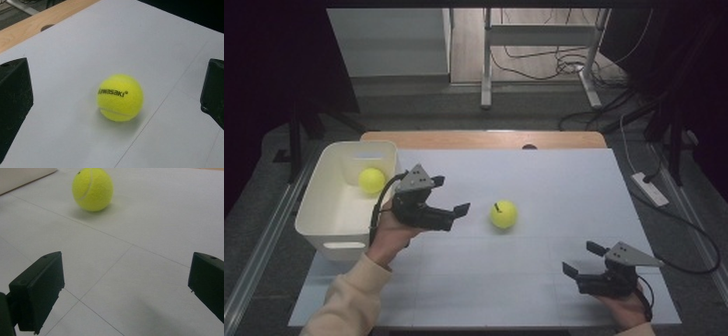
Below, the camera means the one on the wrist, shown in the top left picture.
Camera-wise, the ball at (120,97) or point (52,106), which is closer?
ball at (120,97)
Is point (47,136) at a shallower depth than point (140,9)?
Yes
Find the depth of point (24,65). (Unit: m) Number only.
0.088
